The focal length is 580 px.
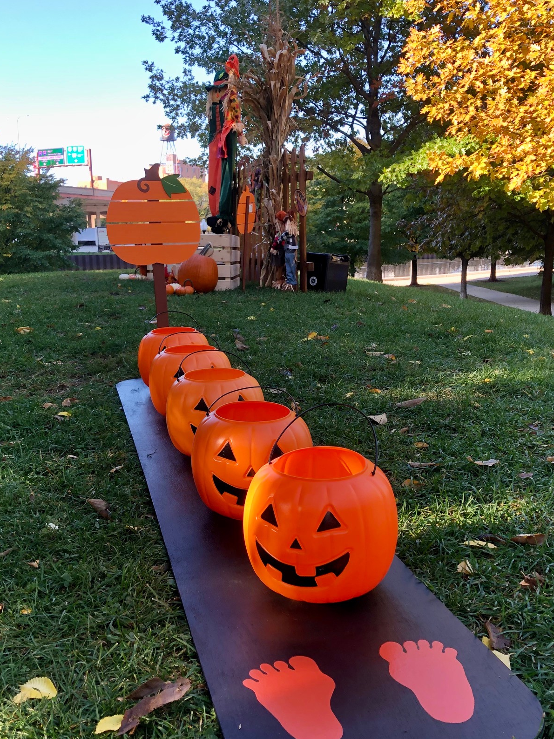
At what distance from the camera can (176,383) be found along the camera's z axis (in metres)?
3.20

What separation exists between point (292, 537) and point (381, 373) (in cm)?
328

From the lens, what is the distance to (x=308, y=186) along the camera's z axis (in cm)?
2553

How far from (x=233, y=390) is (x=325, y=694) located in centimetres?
145

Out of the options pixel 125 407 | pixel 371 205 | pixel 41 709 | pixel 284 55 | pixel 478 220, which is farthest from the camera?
pixel 371 205

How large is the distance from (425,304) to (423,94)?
440cm

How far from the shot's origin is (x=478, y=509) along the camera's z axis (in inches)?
110

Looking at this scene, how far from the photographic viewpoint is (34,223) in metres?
22.4

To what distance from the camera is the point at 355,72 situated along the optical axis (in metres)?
20.0

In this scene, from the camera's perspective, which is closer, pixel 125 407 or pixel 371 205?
pixel 125 407

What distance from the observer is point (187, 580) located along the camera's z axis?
7.11 ft

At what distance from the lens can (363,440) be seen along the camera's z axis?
140 inches

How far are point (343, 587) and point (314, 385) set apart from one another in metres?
2.69

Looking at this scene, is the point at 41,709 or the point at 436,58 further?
the point at 436,58

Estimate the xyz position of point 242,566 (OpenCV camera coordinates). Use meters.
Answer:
(-0.14, 0.78, 2.27)

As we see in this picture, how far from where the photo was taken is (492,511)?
9.10 feet

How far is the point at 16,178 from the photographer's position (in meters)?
22.8

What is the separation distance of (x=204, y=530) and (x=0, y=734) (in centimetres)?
110

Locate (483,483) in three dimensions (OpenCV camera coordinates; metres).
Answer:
(1.09, 0.60, 3.05)

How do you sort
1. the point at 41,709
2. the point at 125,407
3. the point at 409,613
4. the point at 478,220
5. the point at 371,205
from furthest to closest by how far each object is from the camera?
the point at 371,205, the point at 478,220, the point at 125,407, the point at 409,613, the point at 41,709

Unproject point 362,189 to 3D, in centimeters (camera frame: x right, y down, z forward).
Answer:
(292, -617, 1989)

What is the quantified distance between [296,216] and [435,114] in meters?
3.05

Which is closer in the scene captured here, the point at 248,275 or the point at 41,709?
the point at 41,709
